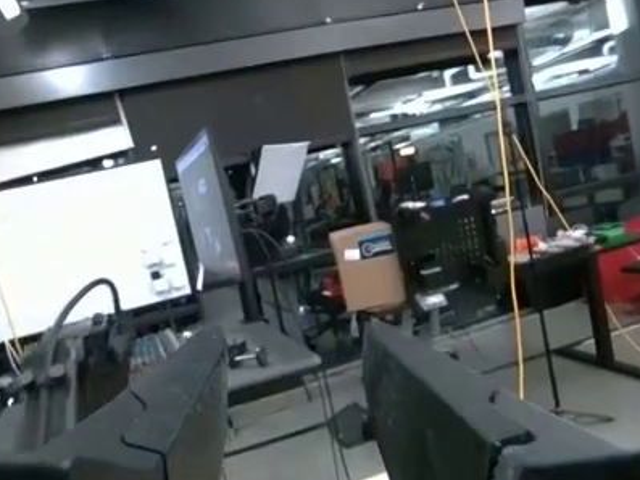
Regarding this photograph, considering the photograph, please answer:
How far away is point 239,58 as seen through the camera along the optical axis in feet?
11.20

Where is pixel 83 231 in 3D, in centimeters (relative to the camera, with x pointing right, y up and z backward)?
(-141.3, 5.5, -296.0)

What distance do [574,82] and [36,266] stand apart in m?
4.22

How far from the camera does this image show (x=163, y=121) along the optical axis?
10.800 ft

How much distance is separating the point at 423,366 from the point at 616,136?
202.37 inches

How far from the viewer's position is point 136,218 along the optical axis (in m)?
3.06

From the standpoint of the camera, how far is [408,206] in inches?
91.06

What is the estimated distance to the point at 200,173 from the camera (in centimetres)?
120.1

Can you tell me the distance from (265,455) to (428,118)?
261.4 cm

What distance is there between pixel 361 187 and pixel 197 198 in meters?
2.53

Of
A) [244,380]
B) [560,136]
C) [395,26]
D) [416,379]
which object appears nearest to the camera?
[416,379]

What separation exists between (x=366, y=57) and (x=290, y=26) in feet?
1.94

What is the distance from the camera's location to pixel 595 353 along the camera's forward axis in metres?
3.33

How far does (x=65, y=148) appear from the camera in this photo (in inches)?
122.12

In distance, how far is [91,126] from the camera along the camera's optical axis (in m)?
3.15

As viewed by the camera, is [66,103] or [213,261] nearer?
[213,261]

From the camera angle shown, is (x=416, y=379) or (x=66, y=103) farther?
(x=66, y=103)

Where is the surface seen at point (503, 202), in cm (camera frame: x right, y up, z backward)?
(85.2, 17.6, -258.8)

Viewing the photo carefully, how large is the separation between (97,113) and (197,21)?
0.88 metres

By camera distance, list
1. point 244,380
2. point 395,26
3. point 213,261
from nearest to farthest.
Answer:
point 244,380
point 213,261
point 395,26

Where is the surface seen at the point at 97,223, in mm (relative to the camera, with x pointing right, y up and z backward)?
(-1334, 103, -2987)

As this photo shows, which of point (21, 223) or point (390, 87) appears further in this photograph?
point (390, 87)

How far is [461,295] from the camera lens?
2.48 metres
